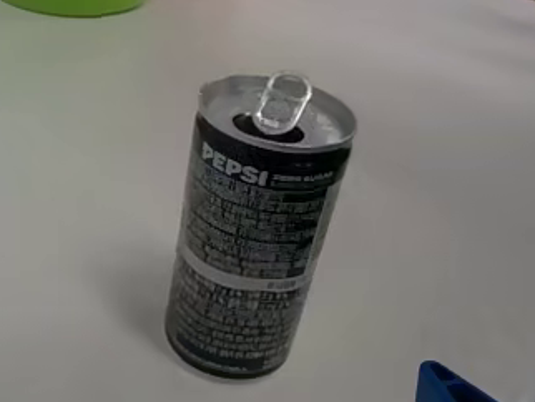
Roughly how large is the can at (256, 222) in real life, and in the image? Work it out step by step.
Real size ≈ 11.3 cm
Opposite edges: (227, 378), (284, 74)
Size in the image = √((284 - 227)² + (378 - 74)²) = 309 px
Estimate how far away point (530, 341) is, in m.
0.285
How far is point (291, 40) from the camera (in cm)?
58.5
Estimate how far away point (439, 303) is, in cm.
29.9
